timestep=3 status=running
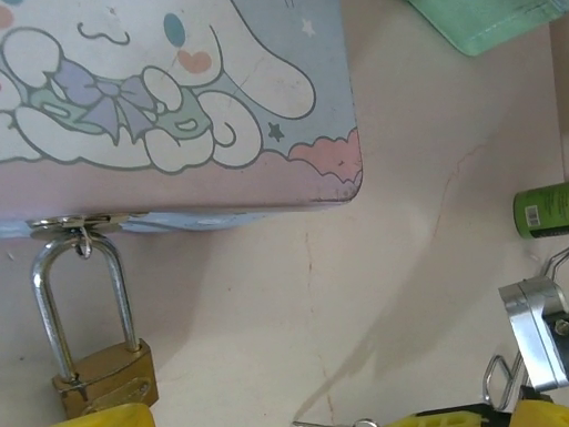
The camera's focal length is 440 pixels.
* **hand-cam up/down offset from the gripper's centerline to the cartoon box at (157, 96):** Up by 6.1 centimeters
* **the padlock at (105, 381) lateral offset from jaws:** Left by 7.3 centimeters
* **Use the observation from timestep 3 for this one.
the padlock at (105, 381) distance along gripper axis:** 3.8 centimeters
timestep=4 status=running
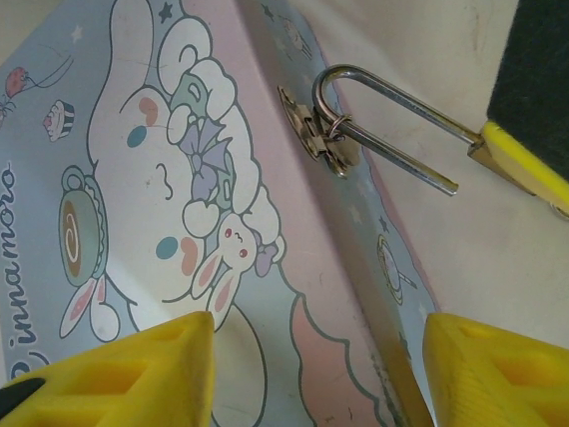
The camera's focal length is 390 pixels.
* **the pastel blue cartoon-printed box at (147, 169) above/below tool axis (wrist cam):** Up by 3.1 centimeters
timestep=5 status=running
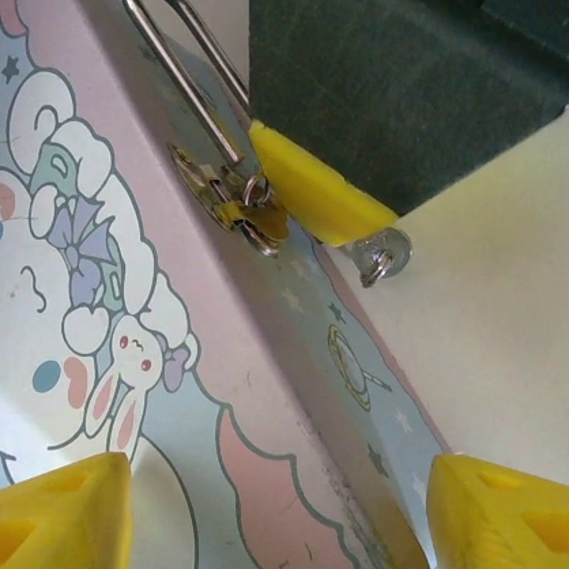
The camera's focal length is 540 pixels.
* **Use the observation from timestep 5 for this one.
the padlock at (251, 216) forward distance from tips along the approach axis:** 3.2 centimeters
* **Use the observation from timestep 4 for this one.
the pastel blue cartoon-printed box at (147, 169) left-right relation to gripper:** Left
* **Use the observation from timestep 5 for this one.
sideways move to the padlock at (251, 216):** Left by 0.7 centimeters
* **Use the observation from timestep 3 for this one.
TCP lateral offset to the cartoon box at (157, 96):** Left by 4.3 centimeters
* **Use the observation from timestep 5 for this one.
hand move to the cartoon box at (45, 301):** Left by 4.6 centimeters / up by 2.4 centimeters / forward by 2.2 centimeters
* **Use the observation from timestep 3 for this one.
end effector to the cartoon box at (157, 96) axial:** 4.4 centimeters
